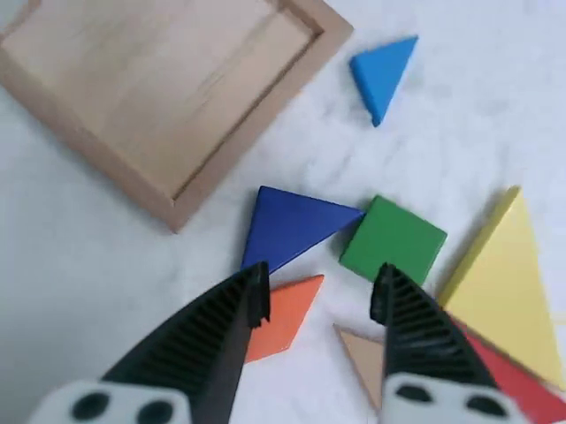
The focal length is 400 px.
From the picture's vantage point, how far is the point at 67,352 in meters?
0.171

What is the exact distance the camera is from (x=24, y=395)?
6.62 inches

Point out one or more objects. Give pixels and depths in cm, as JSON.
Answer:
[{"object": "green square", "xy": [393, 238], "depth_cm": 17.7}, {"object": "dark blue triangle", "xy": [287, 225], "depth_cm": 17.2}]

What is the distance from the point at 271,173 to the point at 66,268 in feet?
0.322

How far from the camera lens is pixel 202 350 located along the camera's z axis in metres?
0.090

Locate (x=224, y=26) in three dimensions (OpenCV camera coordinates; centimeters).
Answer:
(-2.5, -8.5, 19.0)

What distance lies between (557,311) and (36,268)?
0.243 meters

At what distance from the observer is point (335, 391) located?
0.604 ft

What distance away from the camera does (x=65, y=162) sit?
0.576ft

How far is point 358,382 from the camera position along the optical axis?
185 mm

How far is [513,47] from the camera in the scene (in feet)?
0.665

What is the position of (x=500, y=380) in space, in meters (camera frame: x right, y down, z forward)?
(0.100, 0.078, 0.181)

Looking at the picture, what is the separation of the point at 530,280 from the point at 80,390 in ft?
0.624

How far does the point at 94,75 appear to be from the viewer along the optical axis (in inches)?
7.10
